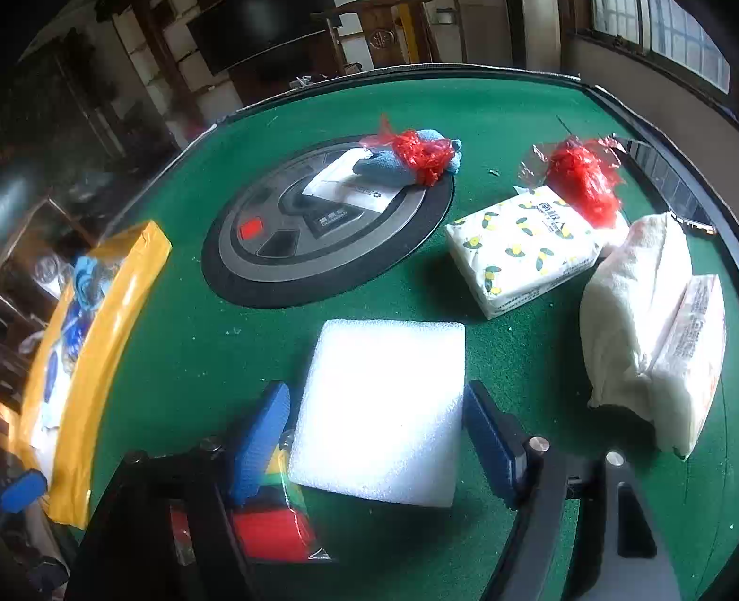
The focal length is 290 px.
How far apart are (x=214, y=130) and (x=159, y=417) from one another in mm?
680

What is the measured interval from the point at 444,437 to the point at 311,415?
0.180 ft

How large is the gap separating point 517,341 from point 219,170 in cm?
43.0

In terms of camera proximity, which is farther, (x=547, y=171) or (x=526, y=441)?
(x=547, y=171)

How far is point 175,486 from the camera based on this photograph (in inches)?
2.11

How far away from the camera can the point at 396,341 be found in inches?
4.93

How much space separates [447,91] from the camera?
0.354 metres

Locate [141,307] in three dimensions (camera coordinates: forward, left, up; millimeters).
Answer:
(218, 221, -4)

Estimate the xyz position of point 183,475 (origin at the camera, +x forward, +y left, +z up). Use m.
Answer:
(0.057, 0.052, -0.047)

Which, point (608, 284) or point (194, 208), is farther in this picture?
point (194, 208)

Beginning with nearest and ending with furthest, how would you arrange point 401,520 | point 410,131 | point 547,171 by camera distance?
1. point 401,520
2. point 547,171
3. point 410,131

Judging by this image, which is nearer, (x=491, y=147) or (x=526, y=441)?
(x=526, y=441)

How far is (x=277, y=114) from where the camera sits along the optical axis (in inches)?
18.07

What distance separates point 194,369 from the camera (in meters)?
0.164

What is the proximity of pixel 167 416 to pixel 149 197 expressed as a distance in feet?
1.577

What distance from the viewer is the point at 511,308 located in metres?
0.131

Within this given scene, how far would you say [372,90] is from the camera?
1.365 ft

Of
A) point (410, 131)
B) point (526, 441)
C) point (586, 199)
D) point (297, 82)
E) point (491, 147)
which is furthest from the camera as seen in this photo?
point (297, 82)

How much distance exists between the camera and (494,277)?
4.86 inches

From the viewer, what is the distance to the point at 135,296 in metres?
0.211

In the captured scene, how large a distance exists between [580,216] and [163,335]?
0.294 m

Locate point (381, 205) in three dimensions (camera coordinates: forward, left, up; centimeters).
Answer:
(20.3, -0.8, 6.9)

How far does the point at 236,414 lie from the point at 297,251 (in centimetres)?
11.6
